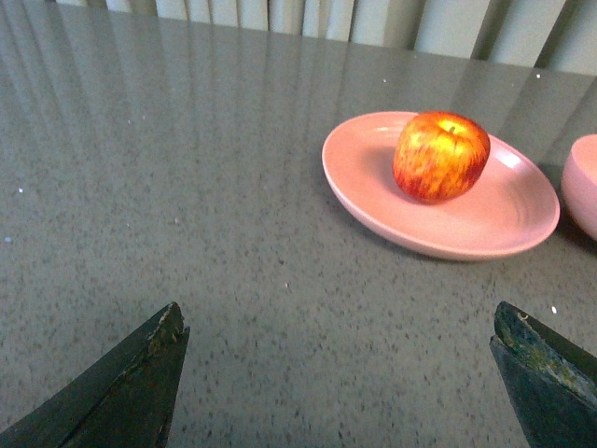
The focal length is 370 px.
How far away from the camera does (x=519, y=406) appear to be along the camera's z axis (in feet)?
0.29

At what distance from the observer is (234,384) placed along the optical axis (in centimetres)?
19.6

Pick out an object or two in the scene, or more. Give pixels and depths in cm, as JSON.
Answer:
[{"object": "bowl", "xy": [583, 182], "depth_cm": 27.7}, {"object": "apple", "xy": [440, 155], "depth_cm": 27.0}]

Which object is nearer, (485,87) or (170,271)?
(170,271)

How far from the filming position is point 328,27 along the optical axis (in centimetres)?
63.5

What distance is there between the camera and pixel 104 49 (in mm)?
533

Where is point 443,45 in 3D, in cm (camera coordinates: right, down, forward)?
(24.8, -31.4, 63.0)

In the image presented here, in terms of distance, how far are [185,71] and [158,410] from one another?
19.52 inches

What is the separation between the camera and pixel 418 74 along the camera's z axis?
560mm

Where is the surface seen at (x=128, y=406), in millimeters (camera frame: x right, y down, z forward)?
(-33, 35, 73)

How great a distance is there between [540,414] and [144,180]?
1.012ft

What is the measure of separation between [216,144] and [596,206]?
0.32m

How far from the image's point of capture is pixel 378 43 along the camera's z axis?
0.64 metres

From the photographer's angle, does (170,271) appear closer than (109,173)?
Yes

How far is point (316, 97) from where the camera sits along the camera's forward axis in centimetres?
46.7

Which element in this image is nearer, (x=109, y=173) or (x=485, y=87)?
(x=109, y=173)

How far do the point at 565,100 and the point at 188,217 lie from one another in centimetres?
56.4

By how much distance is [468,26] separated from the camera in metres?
0.60
